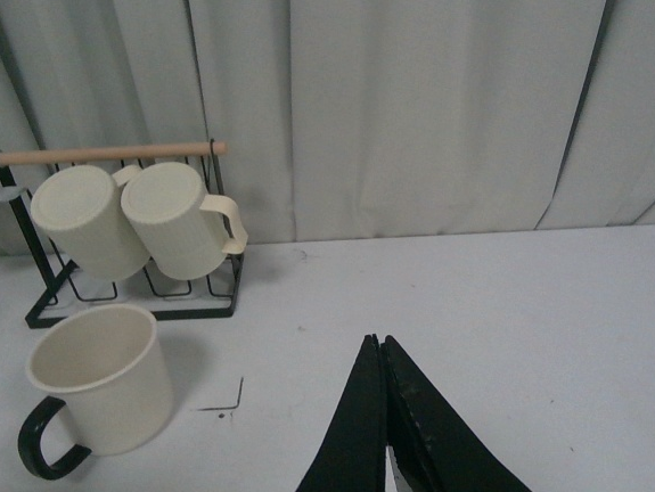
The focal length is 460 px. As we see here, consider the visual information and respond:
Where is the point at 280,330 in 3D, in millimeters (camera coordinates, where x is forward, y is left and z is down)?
(478, 49, 89)

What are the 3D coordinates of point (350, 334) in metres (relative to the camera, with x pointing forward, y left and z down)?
(0.473, -0.024, 0.092)

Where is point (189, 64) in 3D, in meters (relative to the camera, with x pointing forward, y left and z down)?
(0.460, 0.141, -0.186)

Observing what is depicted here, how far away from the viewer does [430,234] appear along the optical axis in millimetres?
629

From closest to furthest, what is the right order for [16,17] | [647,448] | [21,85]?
1. [647,448]
2. [16,17]
3. [21,85]

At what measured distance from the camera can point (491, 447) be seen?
0.362m

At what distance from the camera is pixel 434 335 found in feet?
1.541

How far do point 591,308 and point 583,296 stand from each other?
0.020 meters

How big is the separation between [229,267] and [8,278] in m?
0.285

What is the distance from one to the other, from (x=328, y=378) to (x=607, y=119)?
1.442ft

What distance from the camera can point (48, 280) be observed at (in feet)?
1.685

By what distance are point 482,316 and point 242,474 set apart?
0.292m

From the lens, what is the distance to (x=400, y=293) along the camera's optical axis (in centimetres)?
52.8

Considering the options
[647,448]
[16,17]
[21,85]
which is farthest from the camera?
[21,85]

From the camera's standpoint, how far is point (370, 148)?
53.7 cm

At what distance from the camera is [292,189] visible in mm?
567

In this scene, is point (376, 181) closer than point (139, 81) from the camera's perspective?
No

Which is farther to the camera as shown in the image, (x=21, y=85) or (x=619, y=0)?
(x=21, y=85)

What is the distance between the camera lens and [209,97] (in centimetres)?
48.0

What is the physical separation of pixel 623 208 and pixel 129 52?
64.7 cm

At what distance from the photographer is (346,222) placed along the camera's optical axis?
0.605 m

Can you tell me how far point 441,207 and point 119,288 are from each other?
1.356 ft
